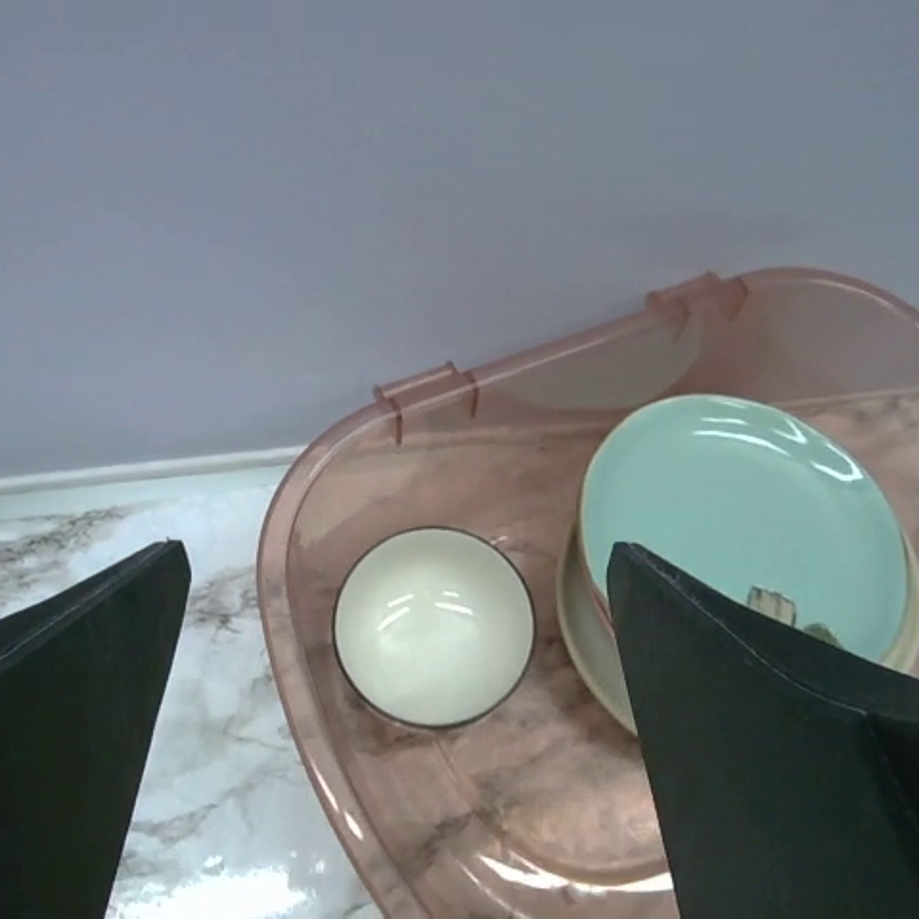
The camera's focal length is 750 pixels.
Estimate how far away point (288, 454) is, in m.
0.53
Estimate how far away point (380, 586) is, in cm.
43.7
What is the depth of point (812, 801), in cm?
7.1
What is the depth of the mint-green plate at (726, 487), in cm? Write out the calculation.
True size ≈ 19.1 cm
Opposite edges: (587, 477), (902, 552)
Size in pixels = √((902 − 587)² + (552 − 477)²) = 324 px
Depth = focal length × true size ÷ size in pixels = 750 × 19.1 ÷ 324 = 44.2 cm
